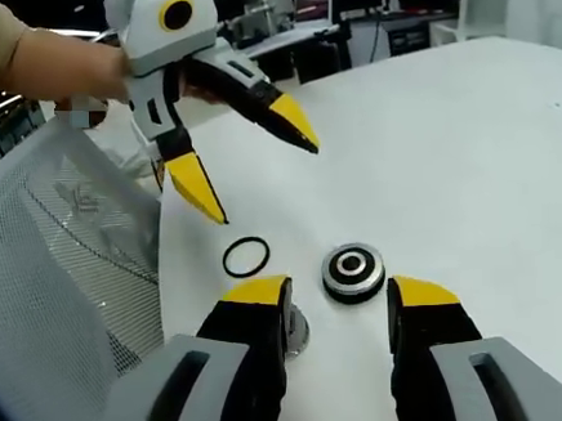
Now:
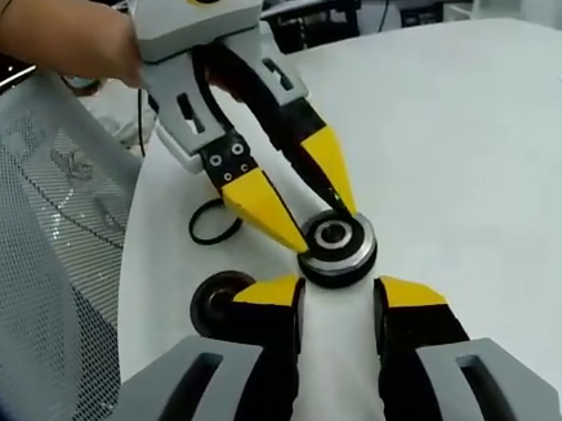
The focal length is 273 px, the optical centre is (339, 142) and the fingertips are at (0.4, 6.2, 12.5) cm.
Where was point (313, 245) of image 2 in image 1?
[335, 272]
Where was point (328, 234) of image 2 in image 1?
[346, 264]
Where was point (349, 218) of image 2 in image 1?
[363, 250]
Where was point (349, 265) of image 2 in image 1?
[364, 286]
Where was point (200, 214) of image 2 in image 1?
[232, 249]
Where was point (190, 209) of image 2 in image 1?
[217, 242]
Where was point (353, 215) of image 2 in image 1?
[366, 249]
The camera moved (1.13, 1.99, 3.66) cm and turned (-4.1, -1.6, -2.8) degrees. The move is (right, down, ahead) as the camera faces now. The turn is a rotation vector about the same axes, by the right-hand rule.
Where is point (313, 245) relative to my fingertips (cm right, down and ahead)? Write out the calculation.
Same point in image 1: (335, 272)
Lens distortion: small
With the camera's turn undone = (335, 272) rotated by (4.1, 1.6, 2.8) degrees = (337, 249)
Parallax in x = 337 - 313 = 24 px
Pixels from centre = 337 - 339 = -2 px
Depth = (focal length * move right - pixels from centre * move ahead) / parallax = (273 * 1.13 - (-2) * 3.66) / 24 = (308.49 - (-7.32)) / 24 = 315.81 / 24 = 13.2 cm
Right of the camera ~ -1.3 cm
Down from the camera ~ 5.2 cm
Offset = (right, down, depth) - fingertips = (-1.3, 5.2, 13.2) - (0.4, 6.2, 12.5) = (-1.7, -1.0, 0.7) cm
Between the fingers? maybe
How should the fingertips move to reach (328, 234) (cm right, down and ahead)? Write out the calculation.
Same point in image 1: (346, 264)
Lens distortion: small
With the camera's turn undone = (346, 264) rotated by (4.1, 1.6, 2.8) degrees = (348, 242)
Parallax in x = 348 - 328 = 20 px
Pixels from centre = 348 - 339 = 9 px
Depth = (focal length * move right - pixels from centre * move ahead) / parallax = (273 * 1.13 - 9 * 3.66) / 20 = (308.49 - 32.94) / 20 = 275.55 / 20 = 13.8 cm
Right of the camera ~ -0.6 cm
Down from the camera ~ 4.9 cm
Offset = (right, down, depth) - fingertips = (-0.6, 4.9, 13.8) - (0.4, 6.2, 12.5) = (-1.0, -1.3, 1.3) cm
Between the fingers? maybe
